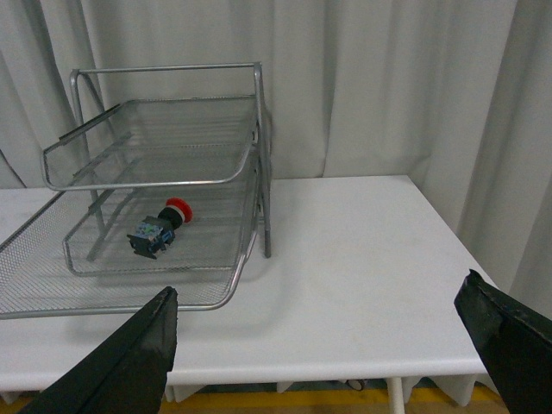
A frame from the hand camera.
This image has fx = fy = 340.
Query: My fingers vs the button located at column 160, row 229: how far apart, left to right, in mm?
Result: 180 mm left
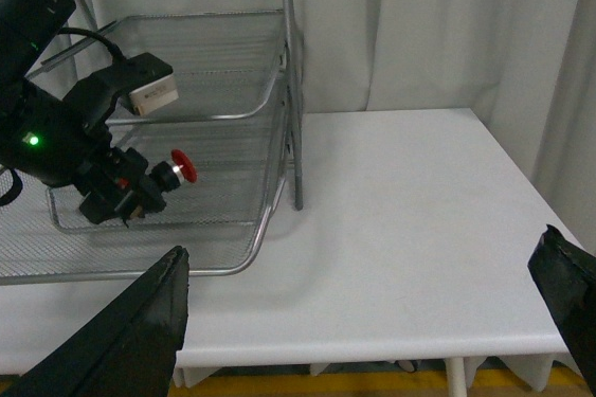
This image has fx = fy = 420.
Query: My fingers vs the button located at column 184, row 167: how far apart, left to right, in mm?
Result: 128 mm left
